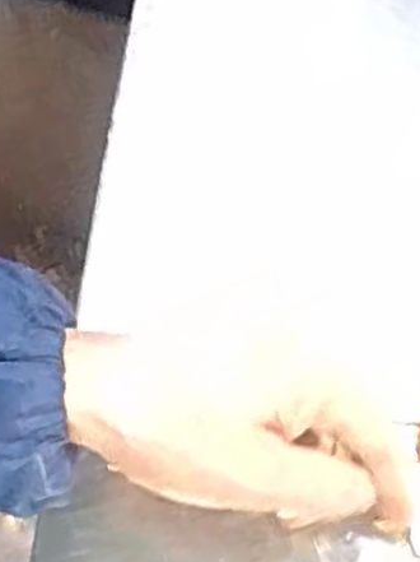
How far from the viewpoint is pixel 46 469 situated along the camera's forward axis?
27.6 cm

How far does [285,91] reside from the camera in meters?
0.45

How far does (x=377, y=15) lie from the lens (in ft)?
1.50

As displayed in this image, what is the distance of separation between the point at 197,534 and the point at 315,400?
0.09 metres

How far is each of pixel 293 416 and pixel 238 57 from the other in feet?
0.75

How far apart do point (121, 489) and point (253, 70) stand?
22.5cm

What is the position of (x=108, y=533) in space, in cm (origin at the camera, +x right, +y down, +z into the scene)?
(-4.0, 9.8, 34.4)

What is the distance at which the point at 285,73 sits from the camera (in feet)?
1.48

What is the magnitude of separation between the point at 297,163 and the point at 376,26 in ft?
0.29

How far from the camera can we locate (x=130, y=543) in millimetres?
342

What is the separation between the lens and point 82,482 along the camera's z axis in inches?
13.74

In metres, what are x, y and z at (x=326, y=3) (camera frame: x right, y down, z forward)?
(0.061, -0.146, 0.460)

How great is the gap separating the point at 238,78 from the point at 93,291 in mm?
142

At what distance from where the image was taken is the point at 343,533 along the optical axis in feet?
1.12

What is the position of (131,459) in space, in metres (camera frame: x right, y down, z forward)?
(-0.025, 0.058, 0.284)

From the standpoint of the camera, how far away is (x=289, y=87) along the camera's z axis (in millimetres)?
447

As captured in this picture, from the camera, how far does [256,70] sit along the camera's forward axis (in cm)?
45.2
